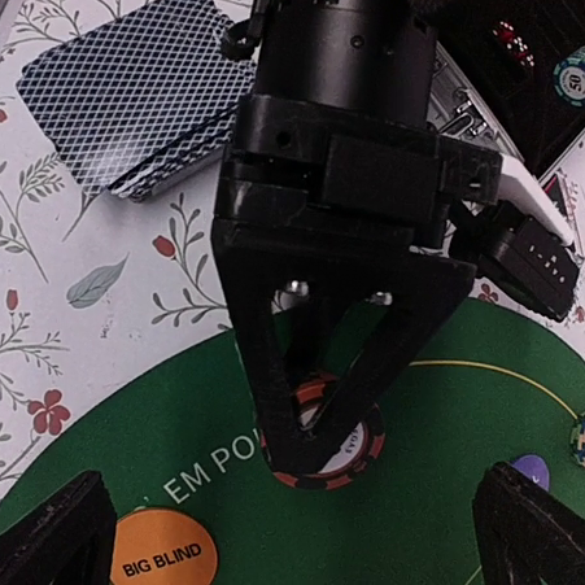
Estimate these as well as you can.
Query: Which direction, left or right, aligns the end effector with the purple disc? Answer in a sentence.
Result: Relative to my fingers, the purple disc is on my right.
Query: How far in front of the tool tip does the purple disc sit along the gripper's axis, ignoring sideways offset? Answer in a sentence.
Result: In the gripper's forward direction, the gap from the tips to the purple disc measures 86 mm.
